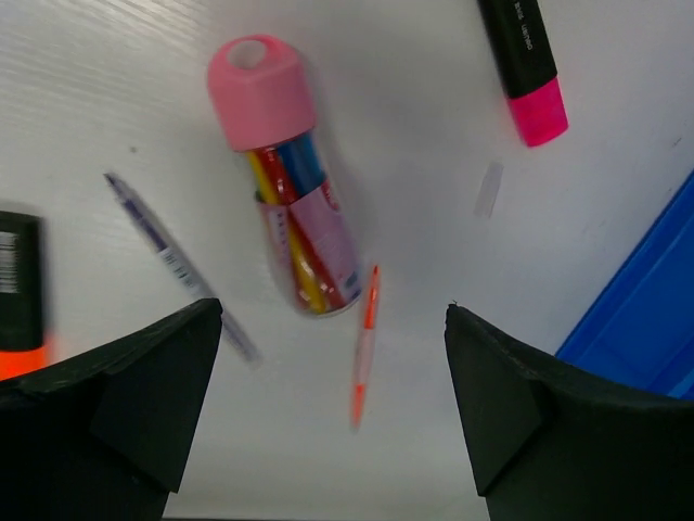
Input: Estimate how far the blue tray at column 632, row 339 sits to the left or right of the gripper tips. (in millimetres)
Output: It comes to 209 millimetres to the right.
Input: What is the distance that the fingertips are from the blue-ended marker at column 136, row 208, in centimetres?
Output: 13.1 centimetres in a straight line.
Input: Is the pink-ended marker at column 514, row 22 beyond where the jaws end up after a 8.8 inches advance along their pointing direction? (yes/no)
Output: no
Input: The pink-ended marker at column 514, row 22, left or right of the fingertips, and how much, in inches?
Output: Looks like 3.4 inches to the right.
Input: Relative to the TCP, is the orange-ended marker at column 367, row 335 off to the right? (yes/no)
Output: yes
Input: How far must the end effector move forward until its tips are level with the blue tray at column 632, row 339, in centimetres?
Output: The blue tray at column 632, row 339 is 7.0 centimetres ahead.
